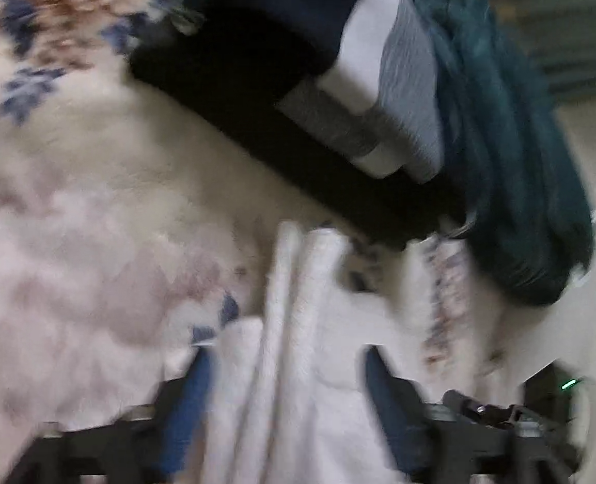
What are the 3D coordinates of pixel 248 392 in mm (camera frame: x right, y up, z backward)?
(-22, -66, -126)

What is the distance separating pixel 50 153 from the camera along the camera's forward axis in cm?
10.1

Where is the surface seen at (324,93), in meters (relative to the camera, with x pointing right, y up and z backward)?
(0.016, 0.086, -0.168)

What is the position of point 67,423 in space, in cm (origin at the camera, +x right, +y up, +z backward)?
(-9.7, -7.5, -9.0)

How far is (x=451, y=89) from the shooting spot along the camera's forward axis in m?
0.46

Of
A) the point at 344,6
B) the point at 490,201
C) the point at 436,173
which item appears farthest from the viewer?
the point at 490,201

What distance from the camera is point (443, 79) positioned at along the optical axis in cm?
46.4

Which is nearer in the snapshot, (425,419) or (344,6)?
(425,419)

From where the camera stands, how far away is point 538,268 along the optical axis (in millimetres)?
487

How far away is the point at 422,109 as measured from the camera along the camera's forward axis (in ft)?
0.61

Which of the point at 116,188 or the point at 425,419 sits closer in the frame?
the point at 425,419

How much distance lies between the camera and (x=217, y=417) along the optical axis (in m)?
0.12

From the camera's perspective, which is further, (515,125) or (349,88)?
(515,125)

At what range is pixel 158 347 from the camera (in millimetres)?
133

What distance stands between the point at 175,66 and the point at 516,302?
1130 mm

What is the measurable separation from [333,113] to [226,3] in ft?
0.30

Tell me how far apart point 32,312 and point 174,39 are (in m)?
0.15

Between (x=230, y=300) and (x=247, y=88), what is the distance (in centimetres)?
12.2

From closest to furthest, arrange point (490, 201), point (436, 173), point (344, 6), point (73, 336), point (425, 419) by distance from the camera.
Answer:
point (425, 419) → point (73, 336) → point (344, 6) → point (436, 173) → point (490, 201)

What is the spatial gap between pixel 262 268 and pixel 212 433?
104mm

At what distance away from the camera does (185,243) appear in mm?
154

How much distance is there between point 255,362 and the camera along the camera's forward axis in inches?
5.27

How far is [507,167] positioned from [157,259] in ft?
1.79
